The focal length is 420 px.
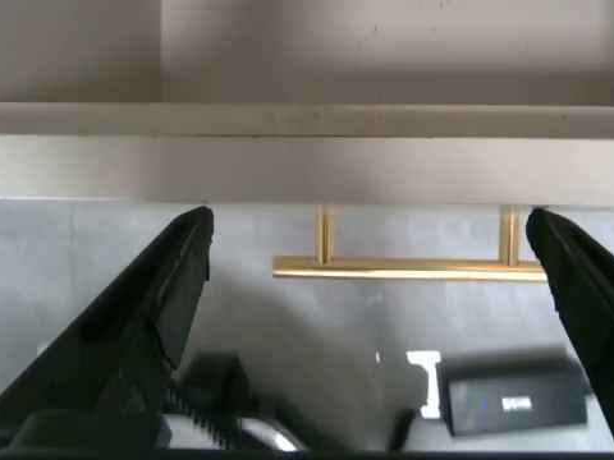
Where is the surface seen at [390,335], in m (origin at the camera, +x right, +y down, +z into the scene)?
(0.132, 0.166, 0.646)

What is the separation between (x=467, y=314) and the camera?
2.066 feet

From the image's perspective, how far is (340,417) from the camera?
664 mm

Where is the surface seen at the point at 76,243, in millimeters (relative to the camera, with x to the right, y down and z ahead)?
(-377, 22, 713)

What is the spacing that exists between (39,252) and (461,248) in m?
0.69

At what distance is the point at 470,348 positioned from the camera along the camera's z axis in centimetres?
63.1

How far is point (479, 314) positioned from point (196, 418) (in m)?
0.44

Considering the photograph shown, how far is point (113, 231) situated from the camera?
2.324ft

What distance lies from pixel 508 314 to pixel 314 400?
1.101 ft

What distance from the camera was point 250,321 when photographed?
674mm

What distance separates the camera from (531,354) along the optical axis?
620mm

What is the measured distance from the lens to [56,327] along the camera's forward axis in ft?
2.34

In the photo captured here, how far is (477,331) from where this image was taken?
2.061ft

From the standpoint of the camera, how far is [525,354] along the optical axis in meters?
0.62

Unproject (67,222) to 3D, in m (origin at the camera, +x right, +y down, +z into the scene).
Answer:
(-0.394, -0.012, 0.719)

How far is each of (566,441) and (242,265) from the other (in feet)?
1.95

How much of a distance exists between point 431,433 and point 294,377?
0.778 ft

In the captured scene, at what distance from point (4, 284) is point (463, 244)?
0.75 m
